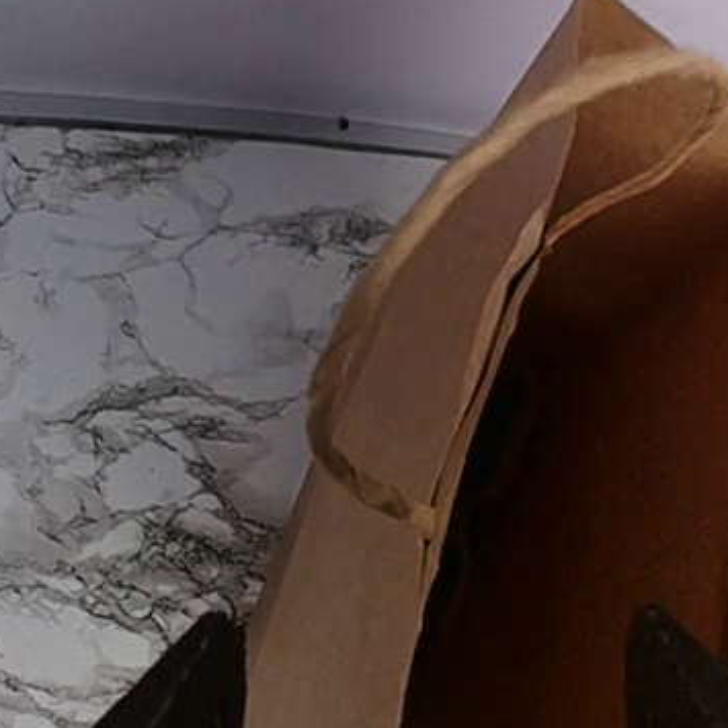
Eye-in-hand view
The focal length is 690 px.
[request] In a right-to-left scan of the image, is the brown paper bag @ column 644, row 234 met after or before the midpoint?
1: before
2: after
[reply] 1
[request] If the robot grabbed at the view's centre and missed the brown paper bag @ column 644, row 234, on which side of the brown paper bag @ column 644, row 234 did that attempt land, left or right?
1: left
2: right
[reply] 1
